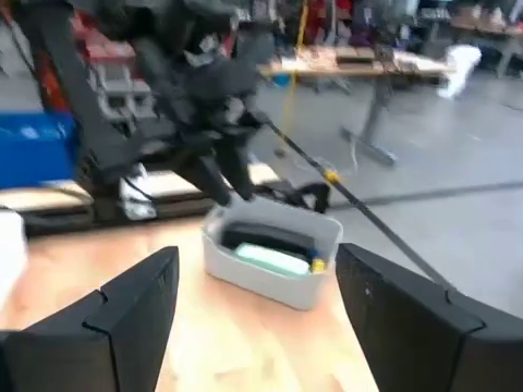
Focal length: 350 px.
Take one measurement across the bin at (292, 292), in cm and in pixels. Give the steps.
Real span ≈ 15.3 cm
Edge pixels: (256, 292), (284, 203)
Span in pixels = √((284 − 256)² + (292 − 203)²) = 93 px
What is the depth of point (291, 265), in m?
0.50
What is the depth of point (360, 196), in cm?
242.5
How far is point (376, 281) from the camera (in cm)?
8.2
